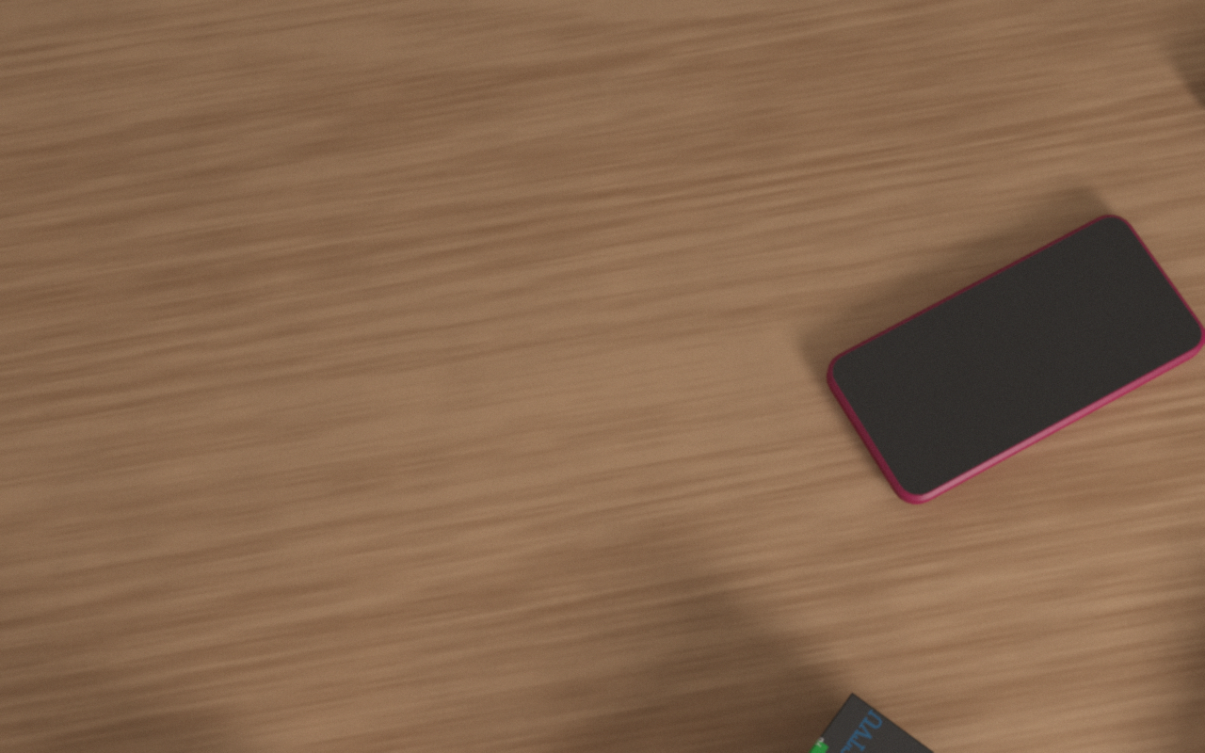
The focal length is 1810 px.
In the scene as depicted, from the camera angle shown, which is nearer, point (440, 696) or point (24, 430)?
point (440, 696)

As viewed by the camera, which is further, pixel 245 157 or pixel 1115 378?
pixel 245 157

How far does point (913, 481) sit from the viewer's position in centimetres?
70.7

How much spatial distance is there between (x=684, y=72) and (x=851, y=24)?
7.6 centimetres

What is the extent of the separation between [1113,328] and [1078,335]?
0.014m

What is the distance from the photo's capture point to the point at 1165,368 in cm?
71.9

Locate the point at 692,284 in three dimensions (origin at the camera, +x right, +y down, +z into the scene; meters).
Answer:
(0.037, -0.038, 0.749)

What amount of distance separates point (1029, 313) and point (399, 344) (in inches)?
10.10

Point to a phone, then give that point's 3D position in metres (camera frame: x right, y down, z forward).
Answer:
(1014, 358), at (0.165, -0.007, 0.722)

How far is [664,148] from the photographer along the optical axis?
0.771 meters

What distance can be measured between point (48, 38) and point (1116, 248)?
0.471 meters

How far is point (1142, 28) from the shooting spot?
780 mm

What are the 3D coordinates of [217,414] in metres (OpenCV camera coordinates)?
(-0.157, 0.016, 0.738)

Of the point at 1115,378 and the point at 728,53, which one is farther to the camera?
the point at 728,53

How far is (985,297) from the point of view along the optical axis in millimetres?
732

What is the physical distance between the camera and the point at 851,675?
0.690 m

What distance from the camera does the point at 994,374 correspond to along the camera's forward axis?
720 millimetres

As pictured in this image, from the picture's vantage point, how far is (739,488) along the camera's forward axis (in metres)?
0.717
